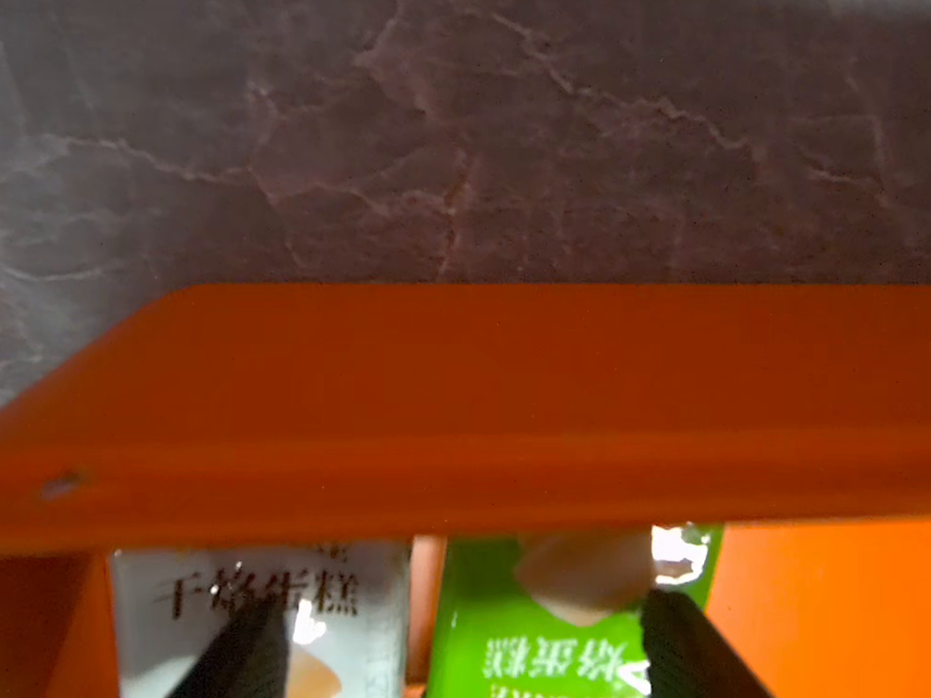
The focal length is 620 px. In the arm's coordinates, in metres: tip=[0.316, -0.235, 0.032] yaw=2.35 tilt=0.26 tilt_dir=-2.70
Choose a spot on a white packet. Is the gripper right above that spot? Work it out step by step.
White packet: at (345, 588)
Where the gripper would land: (465, 607)
Offset right in the image ≈ -0.018 m
Offset up in the image ≈ 0.007 m
Image right, in the arm's axes = (cos(yaw), sin(yaw)) = (cos(2.35), sin(2.35)) = (-0.703, 0.711)
Image up, in the arm's axes = (-sin(yaw), cos(yaw)) = (-0.711, -0.703)
Move = offset right × image right + offset up × image up = -0.018 × (-0.703, 0.711) + 0.007 × (-0.711, -0.703) = (0.008, -0.018) m
New position = tip + move = (0.316, -0.235) + (0.008, -0.018) = (0.324, -0.253) m
Distance to move = √(0.008² + (-0.018)²) = 0.01970 m
Lined up (within 0.02 m)? 0.01970 < 0.02, so yes
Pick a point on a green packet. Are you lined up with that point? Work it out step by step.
Green packet: at (537, 665)
Where the gripper would land: (465, 607)
Offset right in the image ≈ 0.012 m
Offset up in the image ≈ -0.011 m
Image right, in the arm's axes = (cos(yaw), sin(yaw)) = (cos(2.35), sin(2.35)) = (-0.703, 0.711)
Image up, in the arm's axes = (-sin(yaw), cos(yaw)) = (-0.711, -0.703)
Move = offset right × image right + offset up × image up = 0.012 × (-0.703, 0.711) + (-0.011) × (-0.711, -0.703) = (-0.001, 0.016) m
New position = tip + move = (0.316, -0.235) + (-0.001, 0.016) = (0.315, -0.219) m
Distance to move = √((-0.001)² + 0.016²) = 0.016 m
Lined up (within 0.02 m)? 0.016 < 0.02, so yes
